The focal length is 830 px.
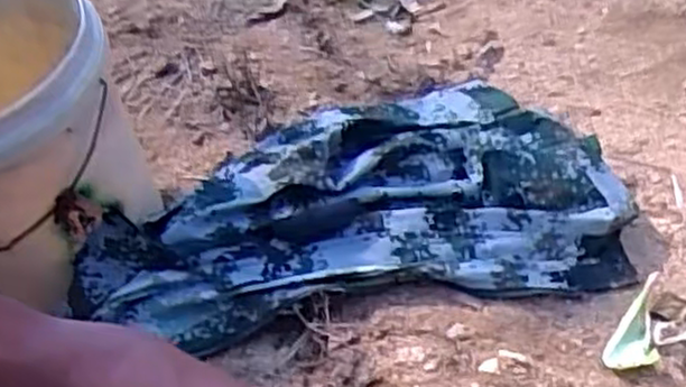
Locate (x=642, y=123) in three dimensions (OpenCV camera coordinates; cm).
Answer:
(48.0, -11.1, 133.6)

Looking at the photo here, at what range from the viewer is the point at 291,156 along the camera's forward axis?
1119mm

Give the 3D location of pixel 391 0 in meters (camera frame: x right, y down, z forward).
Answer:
(0.104, -0.409, 1.787)

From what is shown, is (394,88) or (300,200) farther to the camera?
(394,88)

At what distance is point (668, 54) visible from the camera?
1432mm

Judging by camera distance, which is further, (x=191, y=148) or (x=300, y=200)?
(x=191, y=148)

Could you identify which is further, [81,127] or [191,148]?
[191,148]

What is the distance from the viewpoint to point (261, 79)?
147.5 centimetres

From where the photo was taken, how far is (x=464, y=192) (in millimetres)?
1142

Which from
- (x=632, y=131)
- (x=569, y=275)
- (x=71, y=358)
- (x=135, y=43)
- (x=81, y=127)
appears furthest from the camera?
(x=135, y=43)

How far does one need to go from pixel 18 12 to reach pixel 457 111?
2.224ft

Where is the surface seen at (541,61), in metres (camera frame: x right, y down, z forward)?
(0.357, -0.237, 1.504)

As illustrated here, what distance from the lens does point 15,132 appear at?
965 millimetres

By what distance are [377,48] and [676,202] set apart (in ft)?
2.291

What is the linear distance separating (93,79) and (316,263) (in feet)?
1.137

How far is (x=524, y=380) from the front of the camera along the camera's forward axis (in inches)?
36.22

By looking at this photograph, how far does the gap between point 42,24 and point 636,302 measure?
91.2cm

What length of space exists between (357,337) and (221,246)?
0.218m

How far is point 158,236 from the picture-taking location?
107.0 cm

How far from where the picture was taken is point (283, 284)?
3.406ft

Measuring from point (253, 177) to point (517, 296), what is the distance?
1.282 feet

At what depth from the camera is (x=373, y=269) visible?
1025mm

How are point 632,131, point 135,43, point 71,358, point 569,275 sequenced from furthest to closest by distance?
point 135,43 → point 632,131 → point 569,275 → point 71,358
